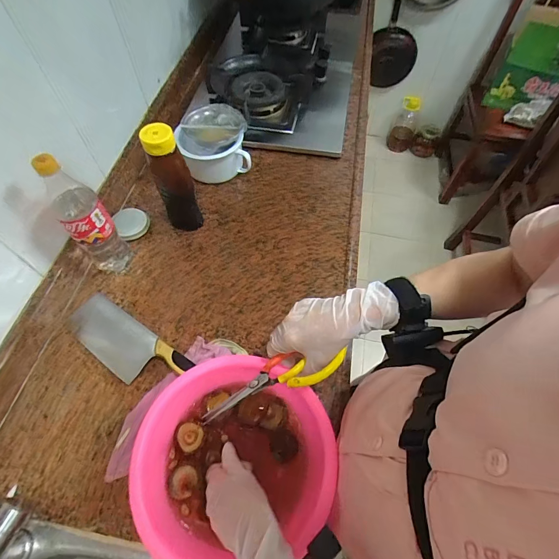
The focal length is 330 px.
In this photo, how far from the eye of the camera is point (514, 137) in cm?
141.3

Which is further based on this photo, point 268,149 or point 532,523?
point 268,149

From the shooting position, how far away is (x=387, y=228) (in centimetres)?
188.1

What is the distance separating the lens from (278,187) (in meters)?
0.772

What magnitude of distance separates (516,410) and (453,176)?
171.3cm

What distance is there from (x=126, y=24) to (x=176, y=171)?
1.319 ft

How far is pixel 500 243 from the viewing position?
1.486 m

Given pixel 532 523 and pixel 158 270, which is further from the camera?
pixel 158 270

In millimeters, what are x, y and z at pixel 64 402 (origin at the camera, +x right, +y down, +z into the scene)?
(-349, 199, 532)

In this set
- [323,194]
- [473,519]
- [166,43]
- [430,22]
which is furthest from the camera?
[430,22]

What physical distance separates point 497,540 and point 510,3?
7.462ft

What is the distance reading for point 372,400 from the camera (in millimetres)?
385

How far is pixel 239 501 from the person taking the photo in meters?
0.351

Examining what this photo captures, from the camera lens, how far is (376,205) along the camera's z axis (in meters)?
1.839

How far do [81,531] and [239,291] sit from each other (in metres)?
0.417

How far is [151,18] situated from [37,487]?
1.002 m

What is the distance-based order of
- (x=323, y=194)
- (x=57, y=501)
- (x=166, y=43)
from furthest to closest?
(x=166, y=43) > (x=323, y=194) > (x=57, y=501)

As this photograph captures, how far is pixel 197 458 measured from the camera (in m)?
0.463

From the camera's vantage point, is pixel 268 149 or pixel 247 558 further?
pixel 268 149

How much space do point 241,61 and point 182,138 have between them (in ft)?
1.106

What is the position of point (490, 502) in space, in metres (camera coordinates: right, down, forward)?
(0.123, 0.130, 0.191)

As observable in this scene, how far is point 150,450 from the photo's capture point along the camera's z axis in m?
0.425

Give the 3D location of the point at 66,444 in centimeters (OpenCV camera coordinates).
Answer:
(-32.6, 25.3, 50.2)
